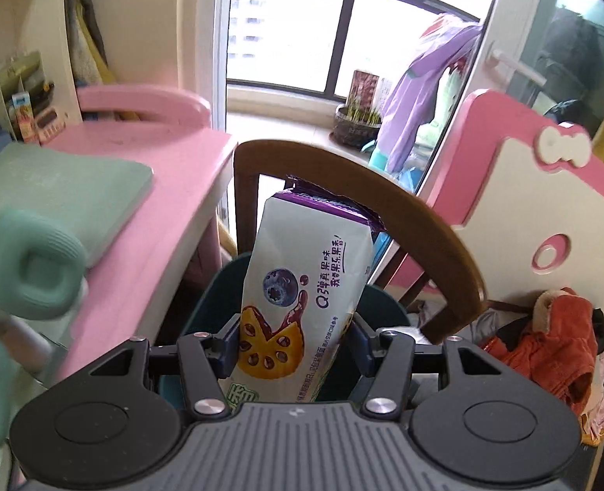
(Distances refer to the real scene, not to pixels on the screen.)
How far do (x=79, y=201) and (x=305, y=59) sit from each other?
2156 mm

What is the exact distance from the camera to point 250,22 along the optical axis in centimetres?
171.3

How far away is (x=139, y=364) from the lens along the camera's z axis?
0.07 metres

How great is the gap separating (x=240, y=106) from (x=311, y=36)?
823mm

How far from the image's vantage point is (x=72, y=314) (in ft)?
0.64

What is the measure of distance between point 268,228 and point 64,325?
0.701ft

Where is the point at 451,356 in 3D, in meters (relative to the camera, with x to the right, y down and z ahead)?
(0.048, 0.035, 0.080)

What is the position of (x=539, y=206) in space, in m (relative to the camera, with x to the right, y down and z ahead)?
(0.455, -0.077, 0.420)

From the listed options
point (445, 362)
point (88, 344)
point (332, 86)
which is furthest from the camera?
point (332, 86)

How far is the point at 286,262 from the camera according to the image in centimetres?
11.7

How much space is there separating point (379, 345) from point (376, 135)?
208.2 cm

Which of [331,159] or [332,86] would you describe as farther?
[332,86]

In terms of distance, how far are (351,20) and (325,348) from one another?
220.8cm

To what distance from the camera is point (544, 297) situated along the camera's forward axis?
0.49 m

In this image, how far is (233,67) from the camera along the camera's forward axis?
6.692 ft

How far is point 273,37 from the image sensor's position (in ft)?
5.89

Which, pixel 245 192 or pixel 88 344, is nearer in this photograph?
pixel 88 344

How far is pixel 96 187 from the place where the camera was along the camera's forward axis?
29.2cm

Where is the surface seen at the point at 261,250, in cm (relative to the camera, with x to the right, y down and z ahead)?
(-1.7, 0.2, 12.0)

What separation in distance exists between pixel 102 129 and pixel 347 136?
5.918ft

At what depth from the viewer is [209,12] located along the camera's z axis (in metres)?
0.43

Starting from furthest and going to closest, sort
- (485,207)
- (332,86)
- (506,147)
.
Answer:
(332,86)
(485,207)
(506,147)

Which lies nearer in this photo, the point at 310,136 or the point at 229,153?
the point at 229,153
